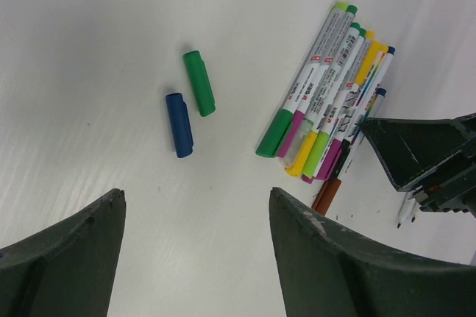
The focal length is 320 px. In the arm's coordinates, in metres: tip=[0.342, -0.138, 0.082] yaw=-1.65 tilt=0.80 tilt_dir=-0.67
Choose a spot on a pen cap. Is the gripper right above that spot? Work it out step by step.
Pen cap: at (194, 65)
Where the gripper would land: (143, 160)
Gap right in the picture ~ 0.034 m
Gap up in the picture ~ 0.061 m
Picture right, in the arm's axes = (cos(yaw), sin(yaw)) = (cos(-1.65), sin(-1.65)) = (-0.079, -0.997)
Picture up, in the arm's axes = (-sin(yaw), cos(yaw)) = (0.997, -0.079)
Move = gap right * picture right + gap up * picture up = 0.034 * (-0.079, -0.997) + 0.061 * (0.997, -0.079) = (0.058, -0.039) m
New position = tip + move = (0.342, -0.138) + (0.058, -0.039) = (0.400, -0.177) m
Distance to move = sqrt(0.058**2 + (-0.039)**2) = 0.070 m
Lined up (within 0.02 m)? 0.070 >= 0.02, so no
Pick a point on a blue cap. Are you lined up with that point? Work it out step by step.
Blue cap: at (176, 107)
Where the gripper would land: (143, 160)
Gap right in the picture ~ 0.021 m
Gap up in the picture ~ 0.034 m
Picture right, in the arm's axes = (cos(yaw), sin(yaw)) = (cos(-1.65), sin(-1.65)) = (-0.079, -0.997)
Picture up, in the arm's axes = (-sin(yaw), cos(yaw)) = (0.997, -0.079)
Move = gap right * picture right + gap up * picture up = 0.021 * (-0.079, -0.997) + 0.034 * (0.997, -0.079) = (0.032, -0.024) m
New position = tip + move = (0.342, -0.138) + (0.032, -0.024) = (0.374, -0.162) m
Distance to move = sqrt(0.032**2 + (-0.024)**2) = 0.040 m
Lined up (within 0.02 m)? 0.040 >= 0.02, so no
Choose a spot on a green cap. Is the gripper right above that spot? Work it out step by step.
Green cap: at (281, 123)
Where the gripper would land: (143, 160)
Gap right in the picture ~ 0.112 m
Gap up in the picture ~ 0.017 m
Picture right, in the arm's axes = (cos(yaw), sin(yaw)) = (cos(-1.65), sin(-1.65)) = (-0.079, -0.997)
Picture up, in the arm's axes = (-sin(yaw), cos(yaw)) = (0.997, -0.079)
Move = gap right * picture right + gap up * picture up = 0.112 * (-0.079, -0.997) + 0.017 * (0.997, -0.079) = (0.008, -0.113) m
New position = tip + move = (0.342, -0.138) + (0.008, -0.113) = (0.350, -0.251) m
Distance to move = sqrt(0.008**2 + (-0.113)**2) = 0.113 m
Lined up (within 0.02 m)? 0.113 >= 0.02, so no
